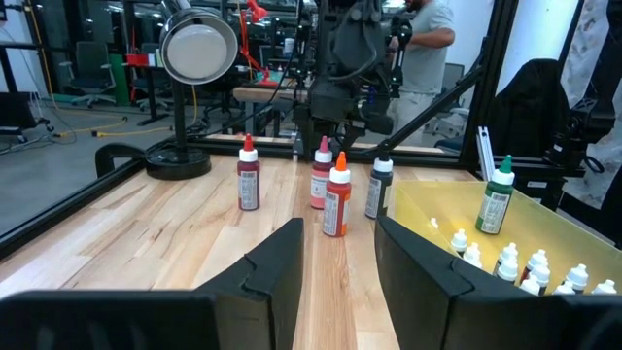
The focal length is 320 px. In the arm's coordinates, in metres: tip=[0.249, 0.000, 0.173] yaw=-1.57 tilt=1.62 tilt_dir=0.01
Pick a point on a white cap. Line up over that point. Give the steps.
White cap: at (383, 166)
Where the gripper would land: below the picture
Error right in the picture ≈ 0.096 m
Error up in the picture ≈ 0.362 m
Picture right, in the arm's axes = (cos(yaw), sin(yaw)) = (cos(-1.57), sin(-1.57)) = (0.001, -1.000)
Picture up, in the arm's axes = (-sin(yaw), cos(yaw)) = (1.000, 0.001)
Move = error right × picture right + error up × picture up = 0.096 × (0.001, -1.000) + 0.362 × (1.000, 0.001) = (0.362, -0.096) m
New position = tip + move = (0.249, 0.000) + (0.362, -0.096) = (0.611, -0.096) m
Length of the move = √(0.362² + (-0.096)²) = 0.375 m
Already lined up (within 0.02 m)? 0.375 ≥ 0.02, so no
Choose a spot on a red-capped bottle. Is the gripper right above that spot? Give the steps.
Red-capped bottle: at (249, 175)
Where the gripper would land: below the picture
Error right in the picture ≈ -0.107 m
Error up in the picture ≈ 0.365 m
Picture right, in the arm's axes = (cos(yaw), sin(yaw)) = (cos(-1.57), sin(-1.57)) = (0.001, -1.000)
Picture up, in the arm's axes = (-sin(yaw), cos(yaw)) = (1.000, 0.001)
Move = error right × picture right + error up × picture up = -0.107 × (0.001, -1.000) + 0.365 × (1.000, 0.001) = (0.365, 0.107) m
New position = tip + move = (0.249, 0.000) + (0.365, 0.107) = (0.614, 0.107) m
Length of the move = √(0.365² + 0.107²) = 0.380 m
Lined up (within 0.02 m)? 0.380 ≥ 0.02, so no
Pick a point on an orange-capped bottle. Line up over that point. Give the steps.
Orange-capped bottle: at (336, 196)
Where the gripper would land: below the picture
Error right in the picture ≈ 0.024 m
Error up in the picture ≈ 0.301 m
Picture right, in the arm's axes = (cos(yaw), sin(yaw)) = (cos(-1.57), sin(-1.57)) = (0.001, -1.000)
Picture up, in the arm's axes = (-sin(yaw), cos(yaw)) = (1.000, 0.001)
Move = error right × picture right + error up × picture up = 0.024 × (0.001, -1.000) + 0.301 × (1.000, 0.001) = (0.301, -0.024) m
New position = tip + move = (0.249, 0.000) + (0.301, -0.024) = (0.550, -0.024) m
Length of the move = √(0.301² + (-0.024)²) = 0.302 m
Already lined up (within 0.02 m)? 0.302 ≥ 0.02, so no
